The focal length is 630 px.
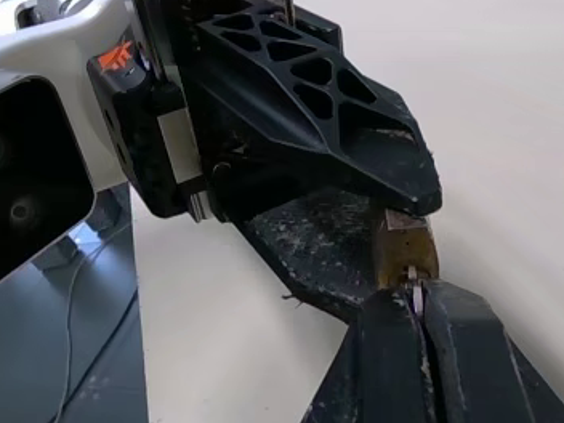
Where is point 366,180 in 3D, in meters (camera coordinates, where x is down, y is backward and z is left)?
(-0.005, -0.105, -0.014)

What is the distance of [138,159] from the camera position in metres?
0.15

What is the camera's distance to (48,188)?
0.479 ft

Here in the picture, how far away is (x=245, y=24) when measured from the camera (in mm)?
140

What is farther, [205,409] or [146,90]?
[205,409]

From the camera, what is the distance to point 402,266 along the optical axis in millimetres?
107

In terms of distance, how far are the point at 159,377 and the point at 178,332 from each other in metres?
0.02

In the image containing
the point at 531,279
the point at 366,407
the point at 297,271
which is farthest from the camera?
the point at 531,279

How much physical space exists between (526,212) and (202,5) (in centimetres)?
14.5

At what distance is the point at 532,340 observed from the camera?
19.0 centimetres

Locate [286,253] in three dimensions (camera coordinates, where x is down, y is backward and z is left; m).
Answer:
(0.010, -0.143, -0.001)

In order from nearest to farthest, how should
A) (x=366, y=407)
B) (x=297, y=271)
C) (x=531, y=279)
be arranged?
(x=366, y=407) → (x=297, y=271) → (x=531, y=279)

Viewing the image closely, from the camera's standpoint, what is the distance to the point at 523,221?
0.749 ft

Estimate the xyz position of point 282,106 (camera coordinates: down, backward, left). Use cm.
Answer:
(-1.9, -11.8, 0.0)

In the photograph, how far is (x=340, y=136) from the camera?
0.11 metres

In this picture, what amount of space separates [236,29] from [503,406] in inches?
4.03

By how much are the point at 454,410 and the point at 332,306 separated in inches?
2.57

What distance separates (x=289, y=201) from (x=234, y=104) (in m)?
0.04

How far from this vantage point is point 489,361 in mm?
67

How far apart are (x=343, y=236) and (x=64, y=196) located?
63 mm

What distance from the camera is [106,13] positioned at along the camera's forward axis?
0.517ft

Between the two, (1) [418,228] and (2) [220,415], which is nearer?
(1) [418,228]

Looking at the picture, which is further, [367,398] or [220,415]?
[220,415]
